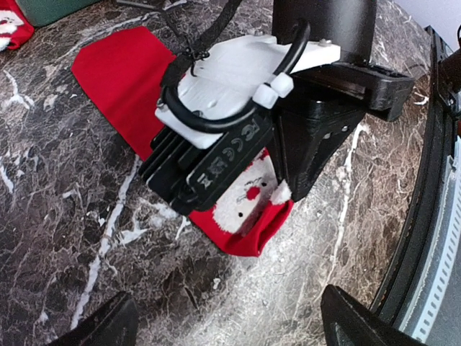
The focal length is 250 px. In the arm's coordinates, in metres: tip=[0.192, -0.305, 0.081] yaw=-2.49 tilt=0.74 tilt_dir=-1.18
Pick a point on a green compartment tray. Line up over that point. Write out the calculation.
Green compartment tray: at (40, 12)
Spot straight below the gripper: (205, 280)
Offset right in the picture: about -0.173 m
Offset up in the picture: about 0.224 m
Picture right, in the arm's axes = (cos(yaw), sin(yaw)) = (cos(-2.49), sin(-2.49)) = (-0.795, -0.606)
Picture up, in the arm's axes = (-sin(yaw), cos(yaw)) = (0.606, -0.795)
Move = offset right * picture right + offset up * picture up = -0.173 * (-0.795, -0.606) + 0.224 * (0.606, -0.795) = (0.273, -0.073) m
New position = tip + move = (0.192, -0.305) + (0.273, -0.073) = (0.465, -0.378) m
Length of the move = sqrt(0.273^2 + (-0.073)^2) = 0.283 m
Lined up already (within 0.02 m)? 0.283 >= 0.02, so no
